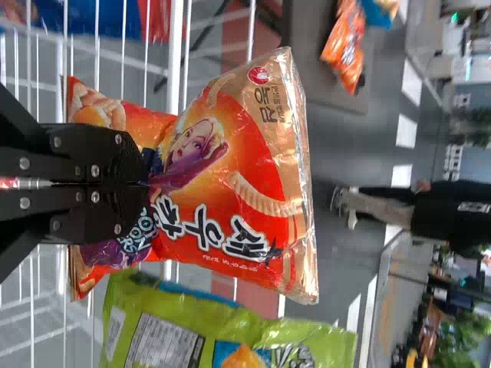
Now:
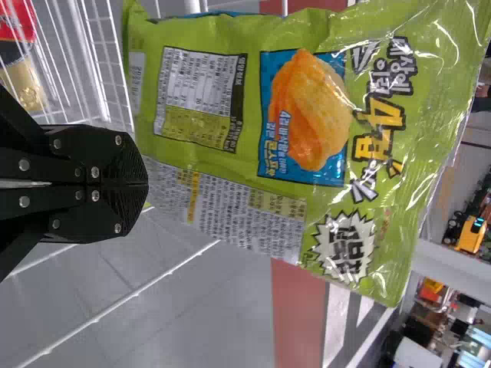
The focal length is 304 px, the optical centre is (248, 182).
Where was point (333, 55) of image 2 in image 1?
[263, 351]
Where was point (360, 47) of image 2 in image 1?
[281, 349]
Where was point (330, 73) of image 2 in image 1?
[261, 365]
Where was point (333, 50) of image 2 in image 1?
[263, 348]
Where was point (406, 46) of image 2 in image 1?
[307, 356]
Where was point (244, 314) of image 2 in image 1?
out of view
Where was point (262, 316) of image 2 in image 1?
out of view
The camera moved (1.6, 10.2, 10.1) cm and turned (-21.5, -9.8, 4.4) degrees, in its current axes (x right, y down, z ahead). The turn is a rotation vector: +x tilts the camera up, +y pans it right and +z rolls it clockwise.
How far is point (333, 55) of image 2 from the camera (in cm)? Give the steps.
Match in image 1: (263, 351)
Lens distortion: small
With the camera's turn undone = (263, 351) rotated by (21.5, 9.8, -4.4) degrees = (319, 221)
Disparity in y = 221 - 55 = 166 px
Pixels from centre = 221 - 182 = 39 px
Depth = (focal length · move down - pixels from centre · move ahead) / disparity = (304 · 10.2 - 39 · 10.1) / 166 = (3100.8 - 393.9) / 166 = 2706.9 / 166 = 16.3 cm
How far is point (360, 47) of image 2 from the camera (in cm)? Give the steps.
Match in image 1: (281, 349)
Lens distortion: small
With the camera's turn undone = (281, 349) rotated by (21.5, 9.8, -4.4) degrees = (336, 219)
Disparity in y = 219 - 47 = 172 px
Pixels from centre = 219 - 182 = 37 px
Depth = (focal length · move down - pixels from centre · move ahead) / disparity = (304 · 10.2 - 37 · 10.1) / 172 = (3100.8 - 373.7) / 172 = 2727.1 / 172 = 15.9 cm
